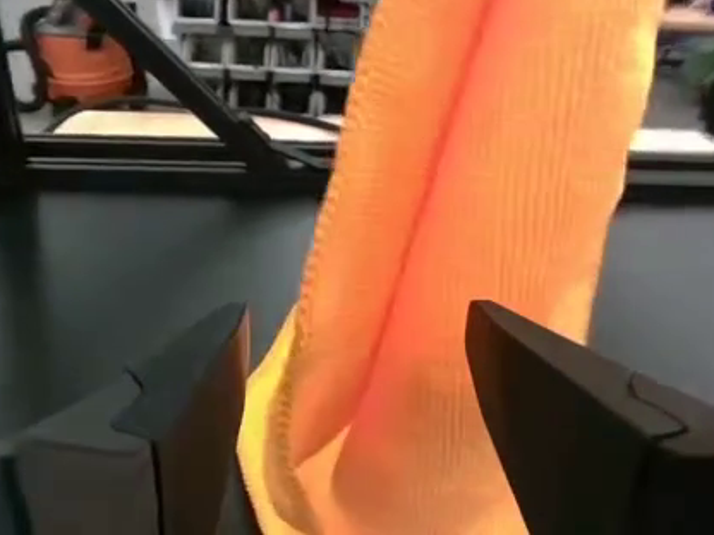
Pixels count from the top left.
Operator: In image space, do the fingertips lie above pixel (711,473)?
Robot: Yes.
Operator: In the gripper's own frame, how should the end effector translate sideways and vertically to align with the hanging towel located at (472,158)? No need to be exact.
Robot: Right: 3 cm / up: 3 cm.
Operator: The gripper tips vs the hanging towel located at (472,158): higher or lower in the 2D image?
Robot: Lower.
